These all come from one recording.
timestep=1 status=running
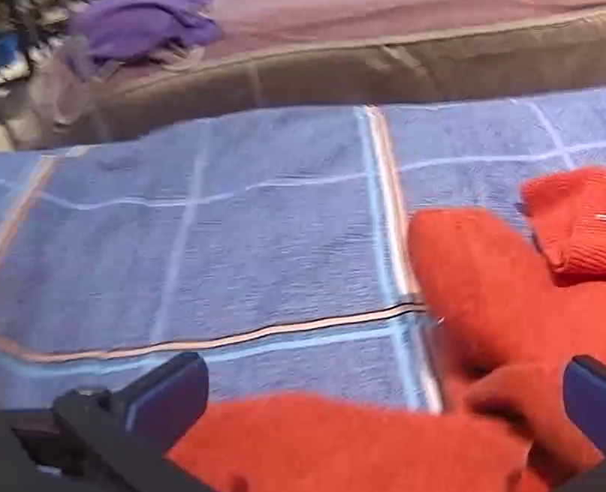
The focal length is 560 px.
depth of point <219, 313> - 34.9 cm
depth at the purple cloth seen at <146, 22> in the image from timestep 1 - 87.6 cm
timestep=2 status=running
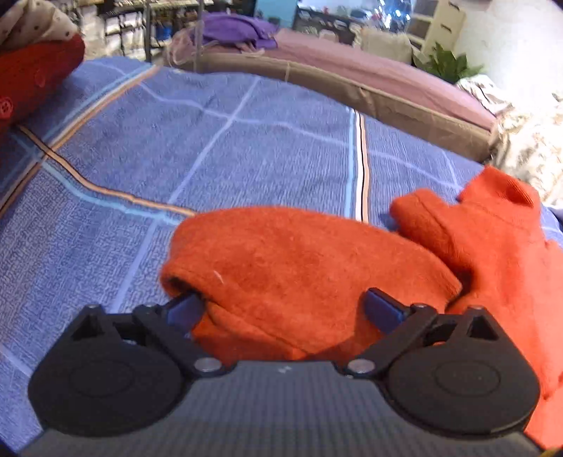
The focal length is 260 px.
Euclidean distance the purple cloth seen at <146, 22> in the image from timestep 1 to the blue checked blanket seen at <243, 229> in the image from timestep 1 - 63.2 cm
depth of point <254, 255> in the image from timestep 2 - 13.6 cm
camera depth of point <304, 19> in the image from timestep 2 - 315.6 cm
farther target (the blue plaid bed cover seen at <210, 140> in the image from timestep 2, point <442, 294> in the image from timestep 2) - the blue plaid bed cover seen at <210, 140> in the image from timestep 2
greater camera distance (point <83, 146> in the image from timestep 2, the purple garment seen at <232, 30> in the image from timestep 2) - the purple garment seen at <232, 30> in the image from timestep 2
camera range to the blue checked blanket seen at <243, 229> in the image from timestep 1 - 41.0 cm
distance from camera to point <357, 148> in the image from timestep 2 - 29.6 cm
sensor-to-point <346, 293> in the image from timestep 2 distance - 13.9 cm
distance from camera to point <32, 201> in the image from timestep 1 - 44.5 cm
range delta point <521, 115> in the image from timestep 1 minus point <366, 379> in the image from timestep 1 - 18.6 cm
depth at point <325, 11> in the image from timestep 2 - 309.9 cm
